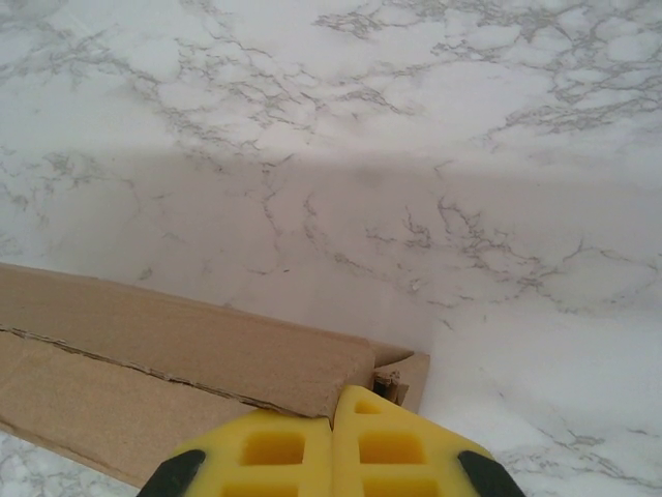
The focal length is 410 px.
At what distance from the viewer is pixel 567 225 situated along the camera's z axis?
0.263 metres

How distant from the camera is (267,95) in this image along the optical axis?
1.193 ft

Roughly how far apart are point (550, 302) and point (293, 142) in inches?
8.93

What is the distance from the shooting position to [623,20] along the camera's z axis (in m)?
0.292

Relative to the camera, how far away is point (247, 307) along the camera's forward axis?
0.308 m

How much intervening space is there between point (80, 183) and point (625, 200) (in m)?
0.458

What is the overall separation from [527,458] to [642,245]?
0.479 ft

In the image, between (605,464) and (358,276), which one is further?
(358,276)

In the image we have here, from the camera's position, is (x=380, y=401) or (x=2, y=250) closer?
(x=380, y=401)

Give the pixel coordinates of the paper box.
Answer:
[186,352]

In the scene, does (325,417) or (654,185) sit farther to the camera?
(654,185)

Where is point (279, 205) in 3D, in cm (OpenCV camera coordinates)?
(-4.1, -3.7, 32.7)

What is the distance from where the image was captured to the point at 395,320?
0.275 metres

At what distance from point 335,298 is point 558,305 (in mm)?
143

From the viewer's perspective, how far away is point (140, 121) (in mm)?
399

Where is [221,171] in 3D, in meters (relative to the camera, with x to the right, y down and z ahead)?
(-0.094, -0.070, 0.353)

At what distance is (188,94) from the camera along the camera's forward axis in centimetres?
39.1

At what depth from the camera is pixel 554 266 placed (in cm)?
25.7
